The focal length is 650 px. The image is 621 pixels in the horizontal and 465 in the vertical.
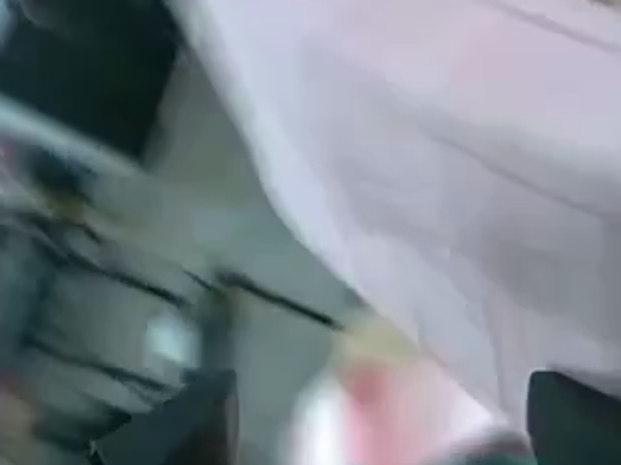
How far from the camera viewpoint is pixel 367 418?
44.0 cm

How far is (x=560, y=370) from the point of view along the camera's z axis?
104mm

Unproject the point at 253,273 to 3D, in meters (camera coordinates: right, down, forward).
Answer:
(-0.259, 0.192, 2.975)

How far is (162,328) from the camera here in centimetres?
334.5

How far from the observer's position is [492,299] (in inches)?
4.34

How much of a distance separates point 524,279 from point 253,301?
283.4cm

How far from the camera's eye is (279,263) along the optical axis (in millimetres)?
2834

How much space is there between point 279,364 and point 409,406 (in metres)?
2.110

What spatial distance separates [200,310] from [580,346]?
10.455 feet

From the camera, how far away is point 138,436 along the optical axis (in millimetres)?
78

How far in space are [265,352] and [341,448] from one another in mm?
2243

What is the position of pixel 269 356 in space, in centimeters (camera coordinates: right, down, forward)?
(-16.4, 50.9, 260.0)

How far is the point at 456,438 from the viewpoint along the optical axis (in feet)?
1.254

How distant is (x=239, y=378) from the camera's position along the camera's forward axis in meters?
2.726

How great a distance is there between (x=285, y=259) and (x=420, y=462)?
243.0cm

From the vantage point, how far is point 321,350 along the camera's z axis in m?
2.306

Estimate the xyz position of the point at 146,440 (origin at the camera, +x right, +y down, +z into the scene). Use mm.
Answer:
(-20, 25, 76)

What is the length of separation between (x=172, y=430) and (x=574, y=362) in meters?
0.064
